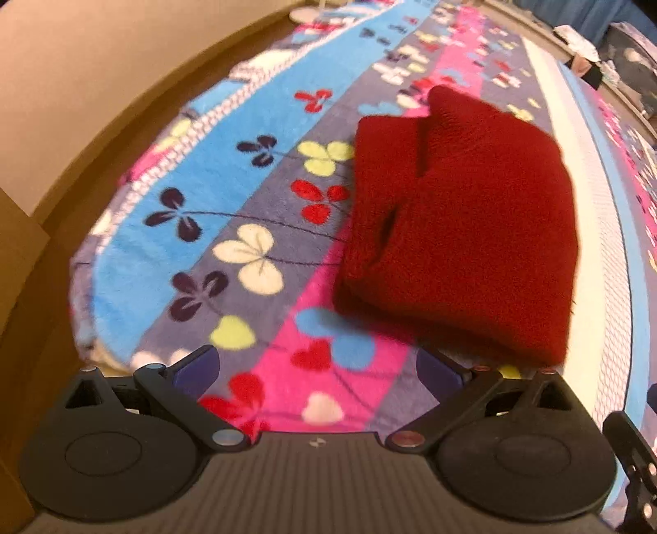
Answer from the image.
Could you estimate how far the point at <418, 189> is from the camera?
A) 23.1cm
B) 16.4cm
A) 23.1cm
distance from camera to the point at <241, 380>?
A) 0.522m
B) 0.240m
B) 0.240m
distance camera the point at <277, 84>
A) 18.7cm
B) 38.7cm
B) 38.7cm
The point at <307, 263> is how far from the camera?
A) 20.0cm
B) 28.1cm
B) 28.1cm
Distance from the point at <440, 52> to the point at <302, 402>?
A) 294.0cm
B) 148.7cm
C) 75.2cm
C) 75.2cm
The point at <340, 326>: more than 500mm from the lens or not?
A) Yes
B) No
B) No
